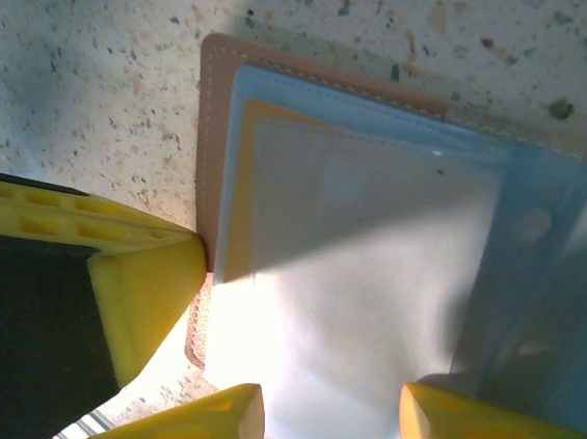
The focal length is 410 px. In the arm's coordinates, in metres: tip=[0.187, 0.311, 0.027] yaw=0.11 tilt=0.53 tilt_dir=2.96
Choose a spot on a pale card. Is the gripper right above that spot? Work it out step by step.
Pale card: at (366, 270)
Spot straight below the gripper: (351, 380)
Gap right in the image ≈ 0.004 m
Gap up in the image ≈ 0.030 m
Image right, in the arm's axes = (cos(yaw), sin(yaw)) = (cos(0.11), sin(0.11)) = (0.994, 0.110)
Image up, in the arm's axes = (-sin(yaw), cos(yaw)) = (-0.110, 0.994)
Move = gap right × image right + gap up × image up = 0.004 × (0.994, 0.110) + 0.030 × (-0.110, 0.994) = (0.001, 0.030) m
Goal = tip + move = (0.187, 0.311) + (0.001, 0.030) = (0.188, 0.341) m
Length of the move = √(0.001² + 0.030²) = 0.030 m
Lined up (within 0.02 m)? 0.030 ≥ 0.02, so no
